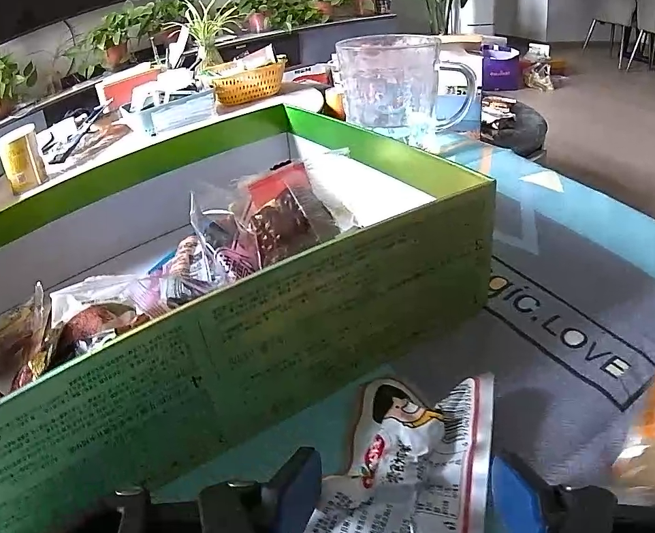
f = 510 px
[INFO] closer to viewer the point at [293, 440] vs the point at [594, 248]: The point at [293, 440]
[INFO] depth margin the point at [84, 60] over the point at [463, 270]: 189.1cm
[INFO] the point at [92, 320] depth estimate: 22.6cm
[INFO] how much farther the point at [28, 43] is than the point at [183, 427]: 180.7cm
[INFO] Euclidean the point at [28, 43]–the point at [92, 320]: 248.2cm
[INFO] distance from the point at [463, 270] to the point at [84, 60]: 247.6cm
